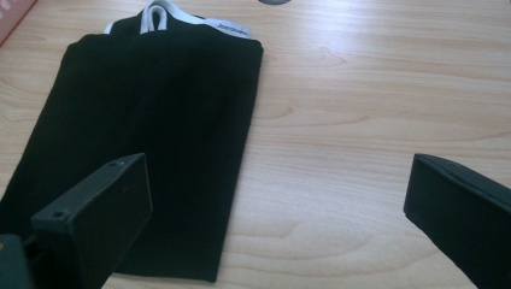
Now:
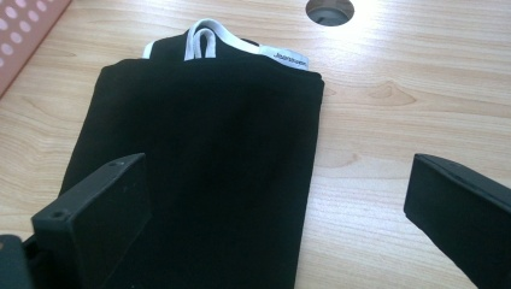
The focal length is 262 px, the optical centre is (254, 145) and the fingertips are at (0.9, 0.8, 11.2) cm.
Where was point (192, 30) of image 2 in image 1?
[146, 8]
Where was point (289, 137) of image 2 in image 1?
[230, 94]
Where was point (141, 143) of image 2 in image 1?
[99, 104]
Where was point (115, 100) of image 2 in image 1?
[77, 71]
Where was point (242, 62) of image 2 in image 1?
[189, 31]
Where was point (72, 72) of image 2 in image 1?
[42, 53]
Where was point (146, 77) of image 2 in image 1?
[105, 49]
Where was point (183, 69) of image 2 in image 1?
[138, 40]
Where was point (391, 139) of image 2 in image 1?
[322, 93]
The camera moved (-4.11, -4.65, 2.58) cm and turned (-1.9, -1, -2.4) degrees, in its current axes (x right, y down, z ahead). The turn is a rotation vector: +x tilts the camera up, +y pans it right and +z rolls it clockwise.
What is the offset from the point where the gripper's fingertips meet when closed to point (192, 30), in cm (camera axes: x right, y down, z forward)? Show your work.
In image 1: (146, 8)
Lens distortion: small
With the camera's turn undone = (146, 8) rotated by (1.9, 1, 2.4) degrees = (155, -7)
Shift in x = 155 − 192 = -37 px
Pixels from centre = 155 − 254 = -99 px
Depth = (focal length × move right − pixels from centre × move ahead) / shift = (262 × (-4.11) − (-99) × 2.58) / (-37) = (-1076.82 − (-255.42)) / (-37) = -821.4 / (-37) = 22.2 cm
Right of the camera = (x − centre x) × depth / focal length = (192 − 254) × 22.2 / 262 = -5.3 cm
Down from the camera = (y − centre y) × depth / focal length = (30 − 145) × 22.2 / 262 = -9.7 cm
Offset = (right, down, depth) − fingertips = (-5.3, -9.7, 22.2) − (0.9, 0.8, 11.2) = (-6.2, -10.5, 11.0) cm
Is that point where the fingertips would close? no
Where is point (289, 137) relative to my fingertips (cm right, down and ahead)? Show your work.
In image 1: (230, 94)
Lens distortion: small
With the camera's turn undone = (230, 94) rotated by (1.9, 1, 2.4) degrees = (237, 84)
Shift in y = 84 − 137 = -53 px
Pixels from centre = 84 − 145 = -61 px
Depth = (focal length × move down − pixels from centre × move ahead) / shift = (262 × (-4.65) − (-61) × 2.58) / (-53) = (-1218.3 − (-157.38)) / (-53) = -1060.92 / (-53) = 20.0 cm
Right of the camera = (x − centre x) × depth / focal length = (289 − 254) × 20.0 / 262 = 2.7 cm
Down from the camera = (y − centre y) × depth / focal length = (137 − 145) × 20.0 / 262 = -0.6 cm
Offset = (right, down, depth) − fingertips = (2.7, -0.6, 20.0) − (0.9, 0.8, 11.2) = (1.8, -1.4, 8.8) cm
Is that point where the fingertips would close? no
